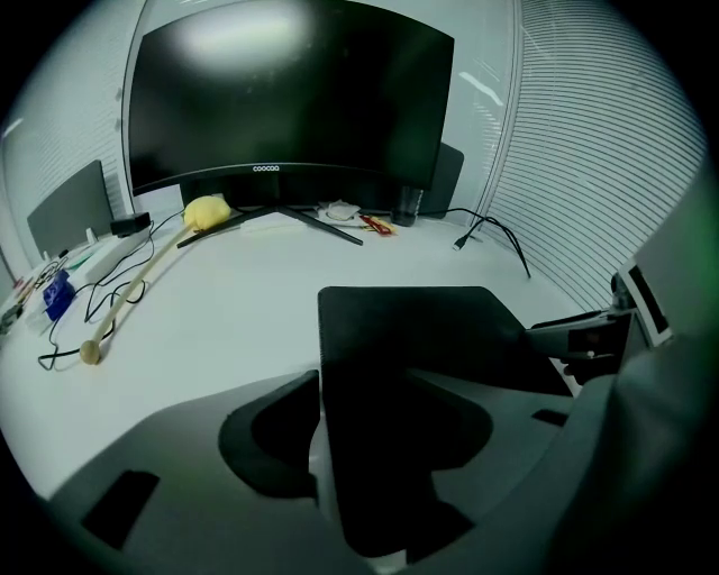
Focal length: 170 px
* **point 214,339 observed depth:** 12 cm.
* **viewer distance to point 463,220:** 63 cm.
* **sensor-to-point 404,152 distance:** 25 cm.
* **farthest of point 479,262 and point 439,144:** Point 479,262.
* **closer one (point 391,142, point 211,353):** Point 211,353.
